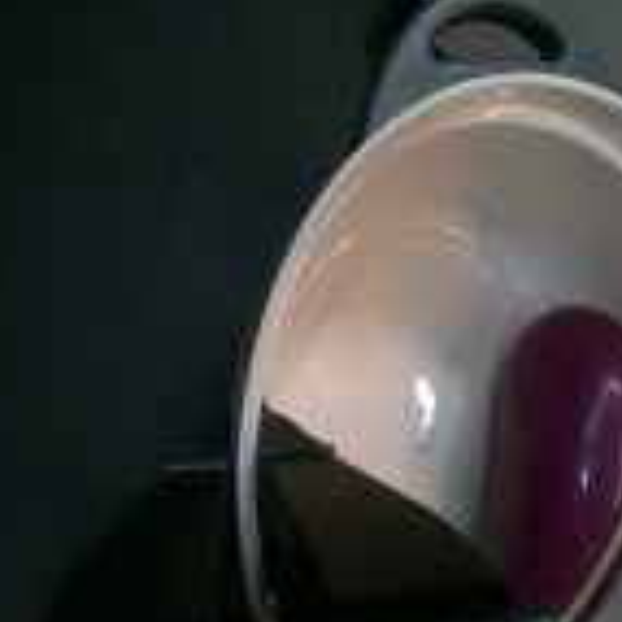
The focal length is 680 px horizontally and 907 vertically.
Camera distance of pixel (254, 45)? 21.7 cm.
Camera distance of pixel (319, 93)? 21.7 cm.
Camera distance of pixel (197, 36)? 21.5 cm.
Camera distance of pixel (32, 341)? 19.6 cm.
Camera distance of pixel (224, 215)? 20.9 cm.
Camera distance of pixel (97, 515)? 19.2 cm.
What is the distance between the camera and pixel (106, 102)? 20.8 cm.
